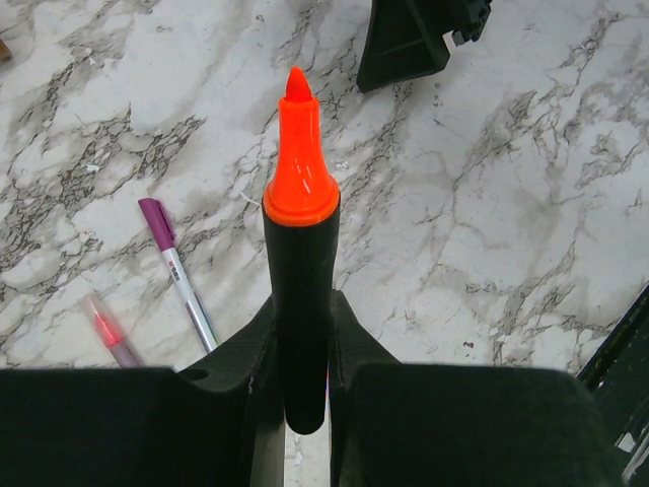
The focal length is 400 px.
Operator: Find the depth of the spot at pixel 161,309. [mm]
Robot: 292 mm.
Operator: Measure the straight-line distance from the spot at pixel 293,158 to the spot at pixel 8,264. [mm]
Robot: 298 mm.
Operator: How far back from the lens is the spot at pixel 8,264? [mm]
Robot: 278 mm.
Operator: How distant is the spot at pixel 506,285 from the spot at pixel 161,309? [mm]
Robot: 284 mm.
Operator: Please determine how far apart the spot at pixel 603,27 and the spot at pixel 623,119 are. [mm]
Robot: 98 mm.
